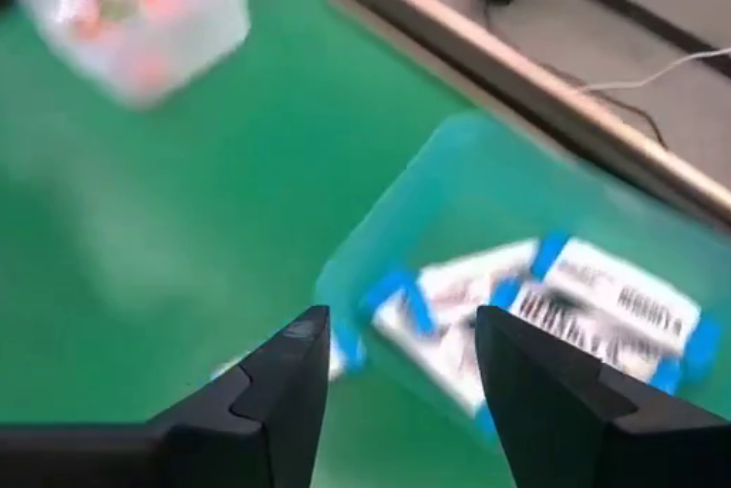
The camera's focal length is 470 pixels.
Tell me if the teal container @ x=508, y=184 is further right than the fingers.
1) No
2) Yes
Answer: 2) Yes
Is the teal container @ x=508, y=184 still farther away than 9.3cm along the line the tool tip is pointing?
1) Yes
2) No
Answer: 1) Yes
